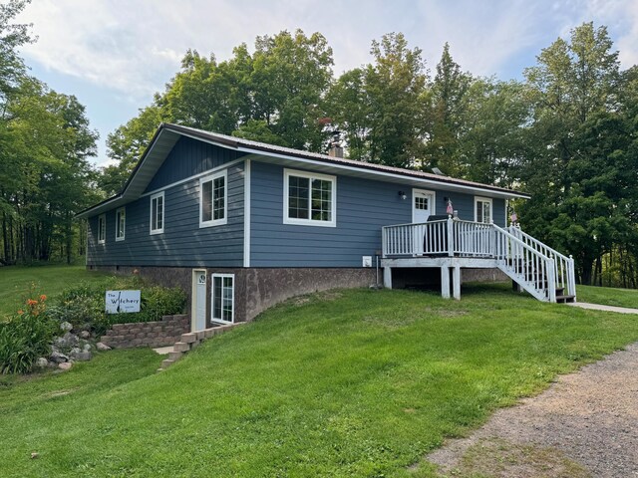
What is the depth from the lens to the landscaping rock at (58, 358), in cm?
825.0
